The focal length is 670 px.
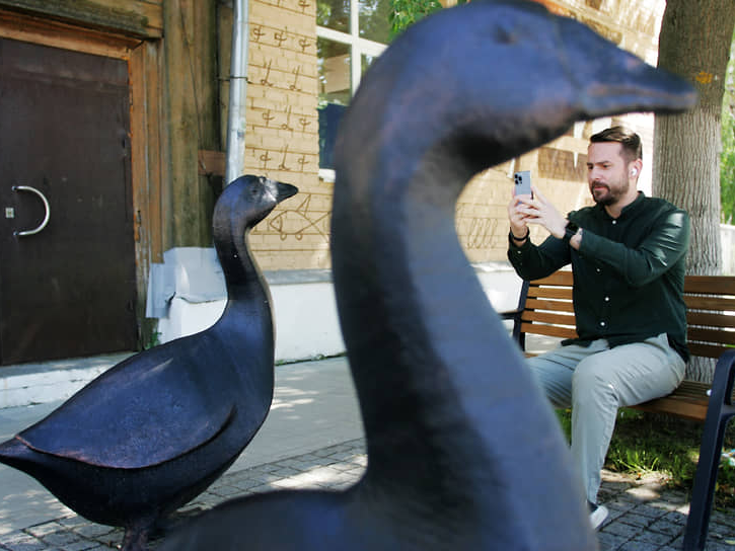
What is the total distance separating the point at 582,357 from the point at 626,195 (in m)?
0.81

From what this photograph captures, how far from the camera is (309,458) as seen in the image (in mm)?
3953

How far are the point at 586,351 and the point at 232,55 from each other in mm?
4374

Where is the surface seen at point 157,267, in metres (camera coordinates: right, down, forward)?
(-1.90, -0.07, 6.09)

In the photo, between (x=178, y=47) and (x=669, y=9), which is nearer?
(x=669, y=9)

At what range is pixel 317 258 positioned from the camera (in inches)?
284

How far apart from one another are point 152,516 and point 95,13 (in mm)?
4494

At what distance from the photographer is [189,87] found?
6.08 m

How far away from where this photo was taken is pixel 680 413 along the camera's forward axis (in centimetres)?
299

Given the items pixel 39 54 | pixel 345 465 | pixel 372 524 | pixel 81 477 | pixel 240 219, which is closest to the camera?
pixel 372 524

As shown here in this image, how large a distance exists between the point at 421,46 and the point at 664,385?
2.64m

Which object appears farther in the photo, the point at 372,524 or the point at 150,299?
the point at 150,299

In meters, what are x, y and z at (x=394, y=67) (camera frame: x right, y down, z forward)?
(0.04, -0.28, 0.92)

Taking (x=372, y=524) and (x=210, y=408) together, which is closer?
(x=372, y=524)

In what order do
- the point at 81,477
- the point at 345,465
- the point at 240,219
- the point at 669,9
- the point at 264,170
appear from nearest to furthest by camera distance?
1. the point at 81,477
2. the point at 240,219
3. the point at 345,465
4. the point at 669,9
5. the point at 264,170

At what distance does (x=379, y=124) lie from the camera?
2.97ft

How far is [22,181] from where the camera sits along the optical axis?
539 cm

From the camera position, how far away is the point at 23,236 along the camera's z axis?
5.40 meters

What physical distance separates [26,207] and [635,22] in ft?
34.4

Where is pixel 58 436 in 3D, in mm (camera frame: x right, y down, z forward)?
(-981, 510, 2130)

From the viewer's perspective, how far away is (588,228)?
136 inches

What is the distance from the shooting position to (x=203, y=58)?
6.20 meters

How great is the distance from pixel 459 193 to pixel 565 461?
0.39 m
